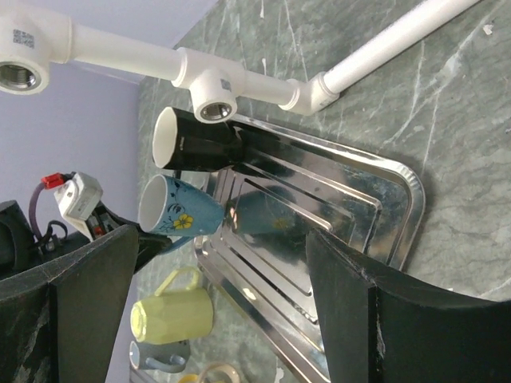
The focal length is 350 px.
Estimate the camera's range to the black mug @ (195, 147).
45.4 cm.

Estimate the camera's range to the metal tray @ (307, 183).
40.2 cm.

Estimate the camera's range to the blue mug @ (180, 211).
46.5 cm.

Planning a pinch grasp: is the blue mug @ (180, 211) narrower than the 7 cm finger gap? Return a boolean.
False

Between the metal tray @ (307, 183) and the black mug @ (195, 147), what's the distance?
15.4 cm.

